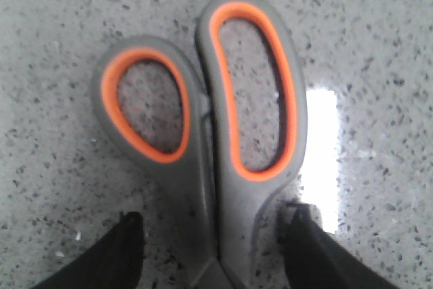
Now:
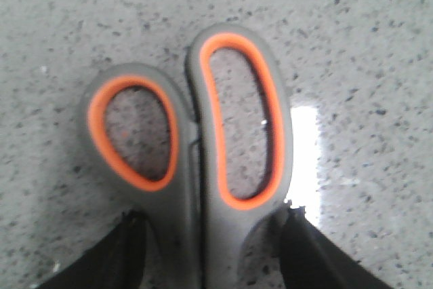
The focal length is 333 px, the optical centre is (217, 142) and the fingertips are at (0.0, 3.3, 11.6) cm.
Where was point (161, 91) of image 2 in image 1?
[172, 64]
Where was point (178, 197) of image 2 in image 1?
[192, 168]
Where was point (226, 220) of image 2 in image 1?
[240, 191]
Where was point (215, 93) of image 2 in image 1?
[226, 65]
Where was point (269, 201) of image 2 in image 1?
[283, 173]
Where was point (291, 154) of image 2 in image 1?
[304, 126]
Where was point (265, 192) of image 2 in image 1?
[279, 164]
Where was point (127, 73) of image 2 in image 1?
[137, 46]
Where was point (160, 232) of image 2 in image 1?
[175, 202]
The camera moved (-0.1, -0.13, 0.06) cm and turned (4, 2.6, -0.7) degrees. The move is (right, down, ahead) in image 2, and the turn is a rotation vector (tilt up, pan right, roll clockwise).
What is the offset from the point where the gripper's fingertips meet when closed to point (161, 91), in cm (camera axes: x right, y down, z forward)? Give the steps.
Same point in image 1: (172, 64)
Lens distortion: small
Without the rotation = (172, 64) rotated by (-4, -2.6, 0.7) degrees = (158, 87)
Disparity in y = 87 − 91 = -4 px, too small to triangulate
Depth by eye ≈ 12.2 cm
Right of the camera = (x − centre x) × depth ÷ focal length = (161 − 217) × 12.2 ÷ 333 = -2.1 cm
Down from the camera = (y − centre y) × depth ÷ focal length = (91 − 142) × 12.2 ÷ 333 = -1.9 cm
Offset = (right, down, depth) − fingertips = (-2.1, -1.9, 12.2) − (0.0, 3.3, 11.6) = (-2.1, -5.2, 0.6) cm
Would closing now pinch that exact spot? no
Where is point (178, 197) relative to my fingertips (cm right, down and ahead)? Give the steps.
Same point in image 1: (192, 168)
Lens distortion: small
Without the rotation = (192, 168) rotated by (-4, -2.6, 0.7) degrees = (176, 191)
Disparity in y = 191 − 197 = -6 px, too small to triangulate
Depth by eye ≈ 11.7 cm
Right of the camera = (x − centre x) × depth ÷ focal length = (178 − 217) × 11.7 ÷ 333 = -1.4 cm
Down from the camera = (y − centre y) × depth ÷ focal length = (197 − 142) × 11.7 ÷ 333 = 1.9 cm
Offset = (right, down, depth) − fingertips = (-1.4, 1.9, 11.7) − (0.0, 3.3, 11.6) = (-1.4, -1.4, 0.1) cm
Would closing now pinch that exact spot? maybe
